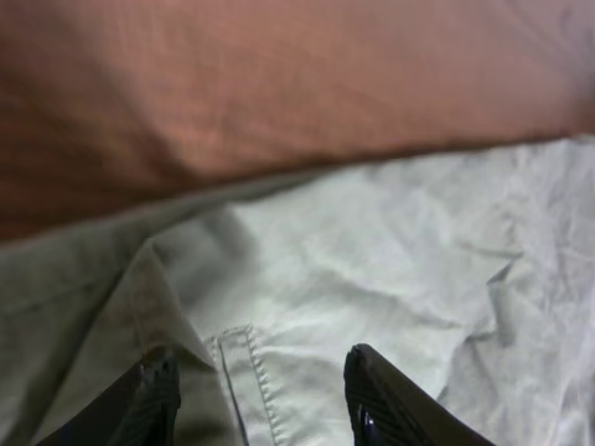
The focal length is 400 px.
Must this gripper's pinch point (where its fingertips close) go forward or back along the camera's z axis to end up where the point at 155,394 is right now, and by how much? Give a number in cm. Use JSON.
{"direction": "back", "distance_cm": 2.0}

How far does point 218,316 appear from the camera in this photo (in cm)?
15.1

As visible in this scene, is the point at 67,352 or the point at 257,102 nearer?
the point at 67,352

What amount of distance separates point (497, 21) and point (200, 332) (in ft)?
1.20

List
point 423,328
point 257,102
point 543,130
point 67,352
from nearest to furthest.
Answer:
1. point 67,352
2. point 257,102
3. point 423,328
4. point 543,130

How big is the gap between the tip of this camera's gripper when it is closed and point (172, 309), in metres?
0.05

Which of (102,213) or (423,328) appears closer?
(102,213)

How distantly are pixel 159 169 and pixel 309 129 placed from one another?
81mm

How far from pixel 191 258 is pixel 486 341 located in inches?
8.12

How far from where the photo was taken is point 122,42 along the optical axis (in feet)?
0.47

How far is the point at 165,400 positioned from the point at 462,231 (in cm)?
22.9

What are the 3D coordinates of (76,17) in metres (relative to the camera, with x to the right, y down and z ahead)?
(-0.077, -0.071, 0.132)

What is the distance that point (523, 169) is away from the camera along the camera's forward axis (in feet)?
1.10

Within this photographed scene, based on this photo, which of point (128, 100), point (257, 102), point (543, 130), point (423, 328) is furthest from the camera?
point (543, 130)

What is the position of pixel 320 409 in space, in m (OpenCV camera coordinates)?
(0.009, 0.079, 0.171)

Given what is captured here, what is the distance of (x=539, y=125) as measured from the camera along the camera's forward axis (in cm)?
39.2

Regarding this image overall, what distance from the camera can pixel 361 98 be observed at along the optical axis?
0.746 ft

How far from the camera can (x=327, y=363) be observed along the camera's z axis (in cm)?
17.9

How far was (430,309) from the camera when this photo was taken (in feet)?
0.77

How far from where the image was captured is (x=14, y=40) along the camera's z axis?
4.69 inches

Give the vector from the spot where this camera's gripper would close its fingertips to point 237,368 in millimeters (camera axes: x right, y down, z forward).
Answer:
(-14, 22, 58)

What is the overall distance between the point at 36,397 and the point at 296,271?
105 millimetres

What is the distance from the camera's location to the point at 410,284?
22.6 centimetres

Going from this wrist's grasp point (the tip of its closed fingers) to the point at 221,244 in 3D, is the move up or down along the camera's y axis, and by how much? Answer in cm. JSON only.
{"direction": "up", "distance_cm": 2.5}

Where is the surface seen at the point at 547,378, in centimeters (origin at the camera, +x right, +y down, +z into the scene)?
(17.7, 11.1, 30.1)
